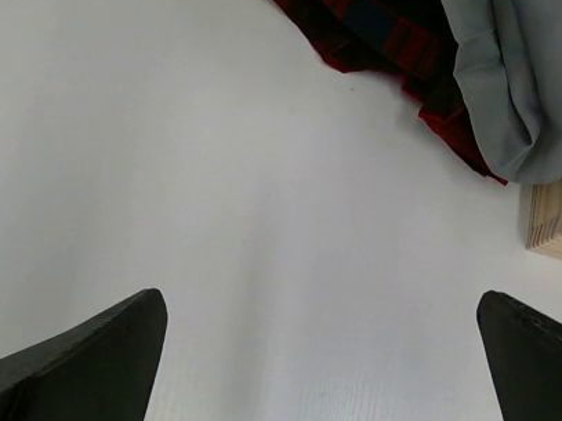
Distance between point x=406, y=113 and point x=6, y=98 please
(in cm) Answer in a sentence.
It's about 29.5 cm.

What's the depth to point x=252, y=394, in cm? Tell me briefly.
Around 35.3 cm.

farther from camera: point x=406, y=113 or point x=95, y=370? Answer in a sentence.
The more distant is point x=406, y=113.

So how far is point x=95, y=370 from point x=216, y=290, in cm? Tell me briefly.
approx 26.6 cm

Find the distance between point x=383, y=166 and point x=351, y=149. (in cm) Answer in a sentence.
I'd say 2.7 cm.

What is the depth value of point x=216, y=290, in cm? Answer in a sentence.
It's roughly 37.1 cm from the lens.

So how far away from us is point x=6, y=98 in this picture, in cm? Answer in a sentence.
The depth is 40.1 cm.

